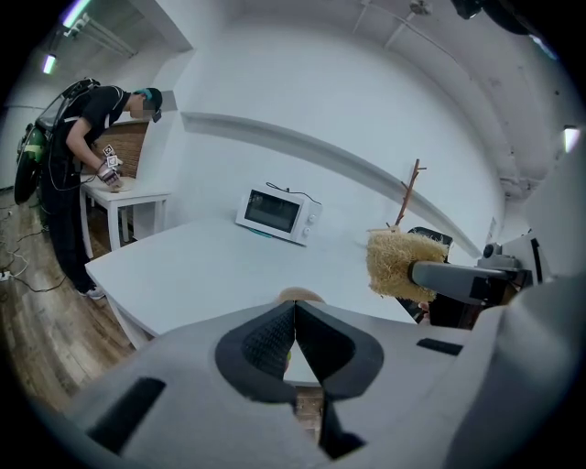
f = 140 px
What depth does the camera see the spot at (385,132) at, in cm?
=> approximately 89.6 centimetres
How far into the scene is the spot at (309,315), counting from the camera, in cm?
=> approximately 9.0 centimetres
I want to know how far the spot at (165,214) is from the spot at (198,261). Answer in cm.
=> approximately 109.2 centimetres
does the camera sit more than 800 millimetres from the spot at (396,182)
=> yes
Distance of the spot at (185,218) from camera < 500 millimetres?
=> no
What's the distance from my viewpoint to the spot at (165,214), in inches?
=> approximately 38.1 inches
